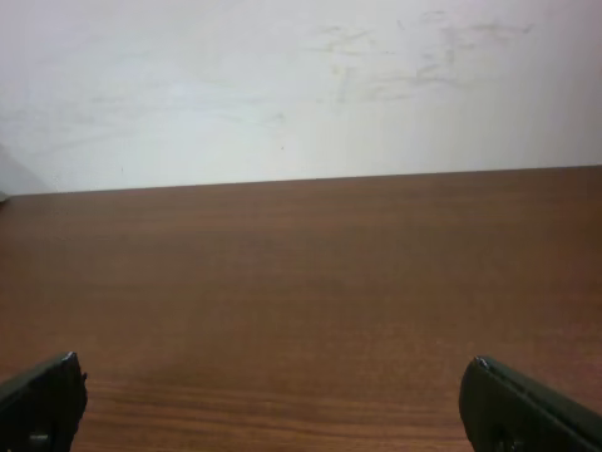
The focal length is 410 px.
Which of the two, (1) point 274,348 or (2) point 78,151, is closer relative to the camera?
(1) point 274,348

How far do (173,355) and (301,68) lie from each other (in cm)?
39.9

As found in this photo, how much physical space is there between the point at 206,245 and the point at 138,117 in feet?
0.830

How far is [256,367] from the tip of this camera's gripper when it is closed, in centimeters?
23.4

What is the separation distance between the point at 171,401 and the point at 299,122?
1.350 feet

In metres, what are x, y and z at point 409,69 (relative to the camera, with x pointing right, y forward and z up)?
(0.141, 0.541, 0.204)

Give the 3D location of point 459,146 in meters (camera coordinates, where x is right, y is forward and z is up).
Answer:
(0.222, 0.588, 0.112)

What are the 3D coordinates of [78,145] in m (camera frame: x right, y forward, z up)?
(-0.353, 0.618, 0.128)

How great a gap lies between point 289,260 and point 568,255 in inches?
10.82

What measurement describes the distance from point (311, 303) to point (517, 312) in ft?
0.565

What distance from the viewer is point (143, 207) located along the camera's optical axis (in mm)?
584

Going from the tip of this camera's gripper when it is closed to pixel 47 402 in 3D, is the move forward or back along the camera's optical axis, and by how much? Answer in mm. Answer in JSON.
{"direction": "back", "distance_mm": 19}

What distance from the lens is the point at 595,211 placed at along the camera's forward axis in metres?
0.480

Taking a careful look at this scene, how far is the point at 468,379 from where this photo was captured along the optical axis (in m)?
0.096

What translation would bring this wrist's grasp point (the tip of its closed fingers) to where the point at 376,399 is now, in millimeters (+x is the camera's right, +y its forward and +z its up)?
(59, 190, -86)

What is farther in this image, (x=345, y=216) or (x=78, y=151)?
(x=78, y=151)

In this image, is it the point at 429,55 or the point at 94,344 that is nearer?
the point at 94,344

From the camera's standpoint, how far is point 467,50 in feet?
1.725

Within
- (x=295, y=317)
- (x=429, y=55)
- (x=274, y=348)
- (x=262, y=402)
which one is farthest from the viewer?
(x=429, y=55)

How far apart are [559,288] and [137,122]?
0.563m

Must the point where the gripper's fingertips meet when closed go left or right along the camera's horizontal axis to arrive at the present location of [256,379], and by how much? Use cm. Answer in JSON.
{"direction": "left", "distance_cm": 2.7}

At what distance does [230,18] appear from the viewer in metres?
0.519

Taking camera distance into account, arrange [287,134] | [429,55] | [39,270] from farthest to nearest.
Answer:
[287,134], [429,55], [39,270]

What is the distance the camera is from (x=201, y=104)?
0.576m

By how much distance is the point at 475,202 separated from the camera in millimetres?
519

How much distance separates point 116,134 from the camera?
606mm

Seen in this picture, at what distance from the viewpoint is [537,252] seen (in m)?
0.420
